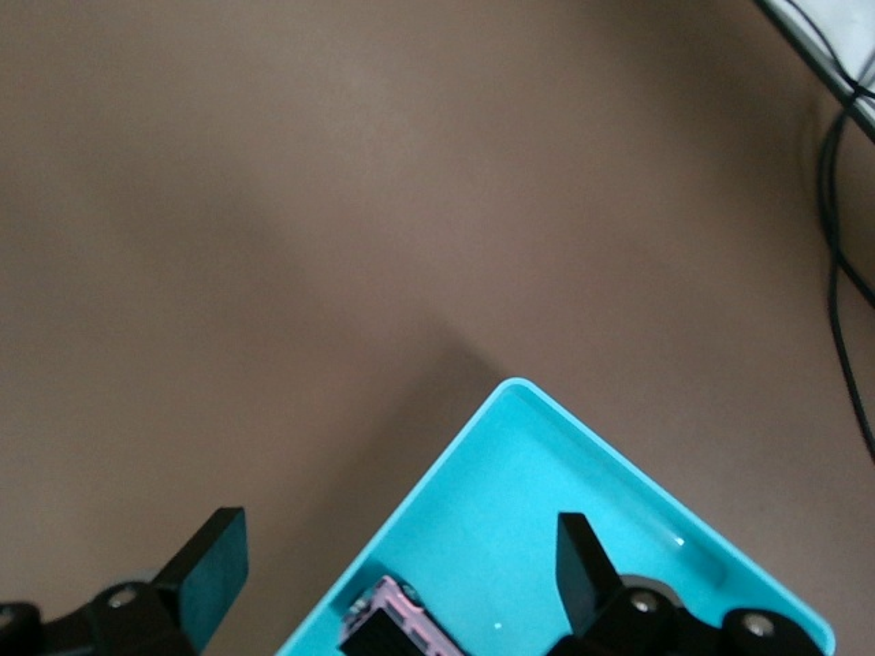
Which way should the end effector shift to line up with the teal bin located at (602, 451), left or right? right
How far ahead of the fingertips is the teal bin located at (602, 451), measured along the gripper's pointing direction (centimeters)? No need to be exact. 19
Please say distance from gripper finger tip until the pink jeep toy located at (409, 615). I need it in centimeters. No need to be exact. 25
